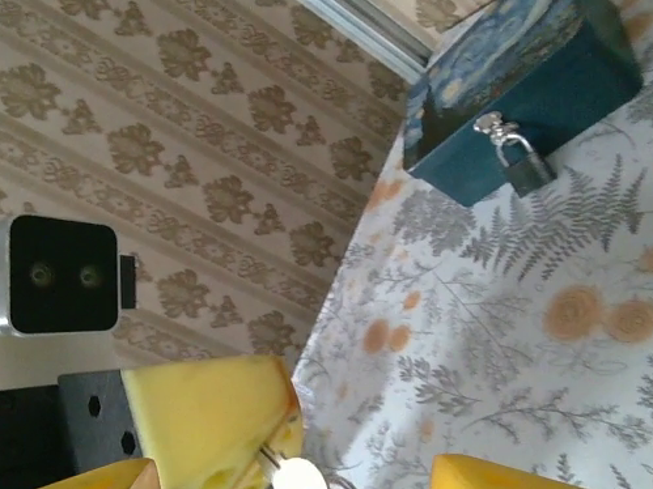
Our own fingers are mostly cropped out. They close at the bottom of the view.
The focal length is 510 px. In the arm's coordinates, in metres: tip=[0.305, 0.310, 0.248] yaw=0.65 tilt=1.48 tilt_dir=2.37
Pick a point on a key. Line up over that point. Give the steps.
Key: at (289, 481)
Spot straight below the gripper: right of the picture
Gap right in the picture ~ -0.022 m
Gap up in the picture ~ 0.018 m
Picture right, in the arm's axes = (cos(yaw), sin(yaw)) = (cos(0.65), sin(0.65)) = (0.796, 0.605)
Picture up, in the arm's axes = (-sin(yaw), cos(yaw)) = (-0.605, 0.796)
Move = gap right * picture right + gap up * picture up = -0.022 * (0.796, 0.605) + 0.018 * (-0.605, 0.796) = (-0.028, 0.001) m
New position = tip + move = (0.305, 0.310) + (-0.028, 0.001) = (0.277, 0.311) m
Length of the move = sqrt((-0.028)**2 + 0.001**2) = 0.028 m
Lined up to begin with (within 0.02 m)? 0.028 >= 0.02, so no
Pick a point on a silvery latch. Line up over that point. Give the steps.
Silvery latch: at (495, 128)
Spot straight below the gripper: right of the picture
Gap right in the picture ~ 0.051 m (measured parallel to the ground, though from here the point appears left of the landing spot)
Gap up in the picture ~ 0.340 m
Picture right, in the arm's axes = (cos(yaw), sin(yaw)) = (cos(0.65), sin(0.65)) = (0.796, 0.605)
Picture up, in the arm's axes = (-sin(yaw), cos(yaw)) = (-0.605, 0.796)
Move = gap right * picture right + gap up * picture up = 0.051 * (0.796, 0.605) + 0.340 * (-0.605, 0.796) = (-0.165, 0.301) m
New position = tip + move = (0.305, 0.310) + (-0.165, 0.301) = (0.140, 0.611) m
Length of the move = sqrt((-0.165)**2 + 0.301**2) = 0.343 m
Lined up to begin with (within 0.02 m)? 0.343 >= 0.02, so no
